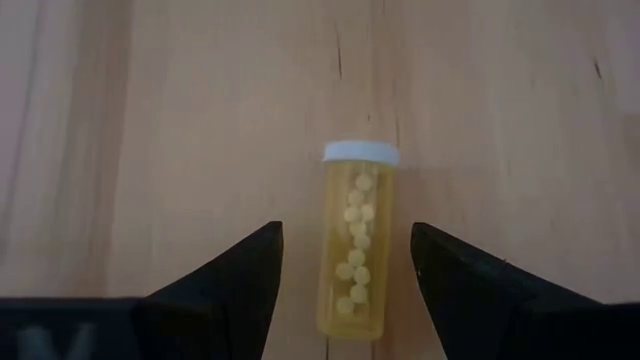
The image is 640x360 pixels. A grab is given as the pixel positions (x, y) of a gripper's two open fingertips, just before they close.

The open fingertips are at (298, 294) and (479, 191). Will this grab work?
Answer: No

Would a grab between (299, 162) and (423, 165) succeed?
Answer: Yes

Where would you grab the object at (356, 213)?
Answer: [[325, 133], [420, 324]]

